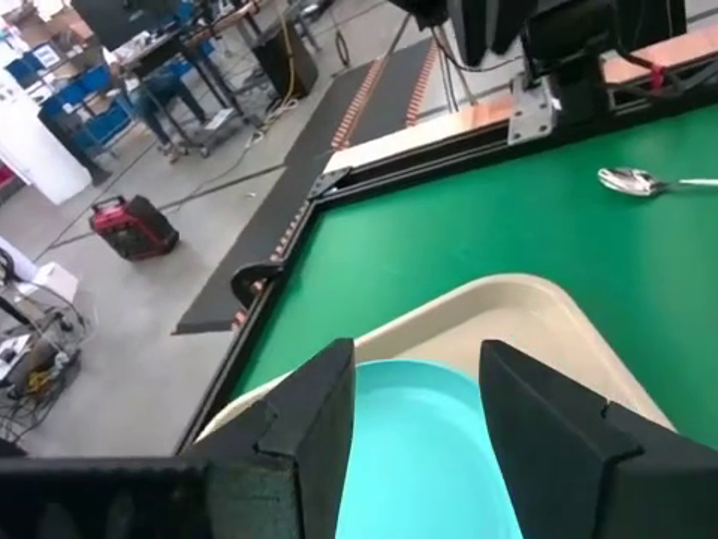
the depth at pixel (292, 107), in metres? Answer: The camera is 4.336 metres from pixel (292, 107).
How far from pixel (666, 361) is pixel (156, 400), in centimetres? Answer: roughly 224.0 centimetres
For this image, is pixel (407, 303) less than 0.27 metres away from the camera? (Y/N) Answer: N
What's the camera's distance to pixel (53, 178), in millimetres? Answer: Depth: 5276 millimetres.
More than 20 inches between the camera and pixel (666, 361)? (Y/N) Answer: N
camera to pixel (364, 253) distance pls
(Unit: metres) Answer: 0.571 metres or so.
